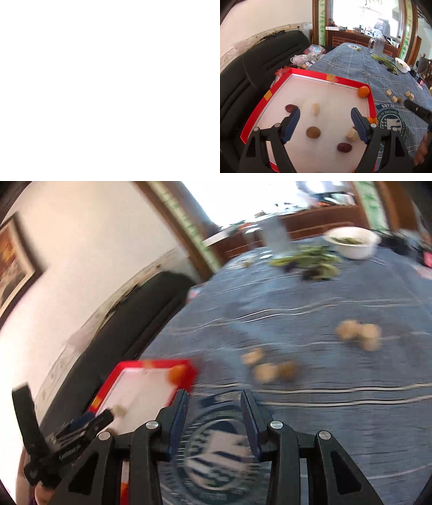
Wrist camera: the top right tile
**What's the distance from my viewpoint to the pale chunk at (315, 108) (cm)? Just the number.**
15.9

**So how far away from us is the black sofa at (259, 60) in this picture (cm)? Just the number.**
56.1

**What's the real length of the pale chunk at (315, 108), longest dimension (cm)? Just the number.**
2.5

**How far away does the blue plaid tablecloth at (352, 66) sit from the point where this was shot (cm)? Just the number.**
34.2

**which one is more distant the red-rimmed tray at (305, 74) or the brown round fruit at (313, 132)**
red-rimmed tray

**Can you estimate how wide the pale chunk at (315, 108) actually is (cm)? Just the number.**
1.7

